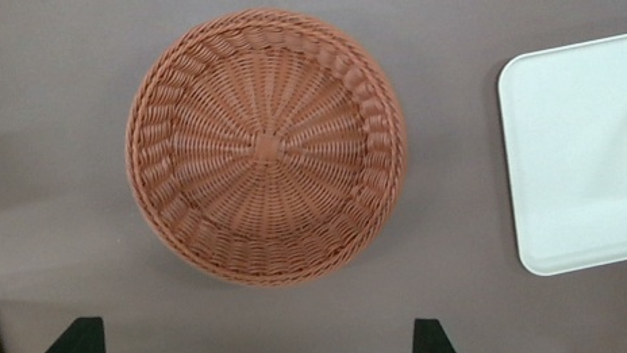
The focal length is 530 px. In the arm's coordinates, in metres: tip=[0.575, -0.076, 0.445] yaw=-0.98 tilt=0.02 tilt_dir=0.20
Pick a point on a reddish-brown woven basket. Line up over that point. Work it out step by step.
Reddish-brown woven basket: pixel (266, 145)
Where the gripper would land: (286, 149)
Offset right in the image ≈ -0.021 m
Offset up in the image ≈ 0.004 m
Image right, in the arm's axes = (cos(yaw), sin(yaw)) = (cos(-0.98), sin(-0.98)) = (0.557, -0.830)
Image up, in the arm's axes = (-sin(yaw), cos(yaw)) = (0.830, 0.557)
Move = offset right × image right + offset up × image up = -0.021 × (0.557, -0.830) + 0.004 × (0.830, 0.557) = (-0.008, 0.020) m
New position = tip + move = (0.575, -0.076) + (-0.008, 0.020) = (0.567, -0.056) m
Length of the move = √((-0.008)² + 0.020²) = 0.022 m
Lined up before moving (within 0.02 m)? 0.022 ≥ 0.02, so no
